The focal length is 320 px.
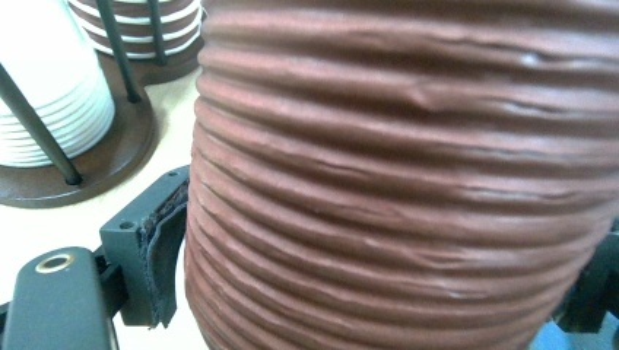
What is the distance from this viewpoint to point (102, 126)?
185mm

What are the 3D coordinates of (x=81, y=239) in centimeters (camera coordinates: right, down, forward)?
(-12.3, 3.5, 17.0)

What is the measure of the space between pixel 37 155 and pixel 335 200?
0.187 metres

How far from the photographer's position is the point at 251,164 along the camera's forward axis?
4.8 cm

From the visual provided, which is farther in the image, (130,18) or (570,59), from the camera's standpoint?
(130,18)

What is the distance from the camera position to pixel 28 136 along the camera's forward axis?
0.150 metres

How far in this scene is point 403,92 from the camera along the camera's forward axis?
0.039 meters

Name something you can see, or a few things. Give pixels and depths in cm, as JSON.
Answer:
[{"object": "ribbed wall", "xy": [394, 181], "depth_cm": 4.1}]

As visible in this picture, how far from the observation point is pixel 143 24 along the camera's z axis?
0.651 feet

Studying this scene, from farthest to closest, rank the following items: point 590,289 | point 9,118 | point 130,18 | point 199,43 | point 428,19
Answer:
point 199,43
point 130,18
point 9,118
point 590,289
point 428,19

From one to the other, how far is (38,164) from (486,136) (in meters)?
0.211

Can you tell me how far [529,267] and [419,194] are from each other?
22 mm

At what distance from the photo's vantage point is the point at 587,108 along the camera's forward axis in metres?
0.040

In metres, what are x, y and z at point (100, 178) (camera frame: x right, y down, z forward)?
(-0.118, 0.002, 0.178)

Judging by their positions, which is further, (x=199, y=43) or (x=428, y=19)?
(x=199, y=43)

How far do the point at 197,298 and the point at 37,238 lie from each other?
0.521ft

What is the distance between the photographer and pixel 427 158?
4.0 centimetres

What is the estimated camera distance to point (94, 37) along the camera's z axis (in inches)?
8.19
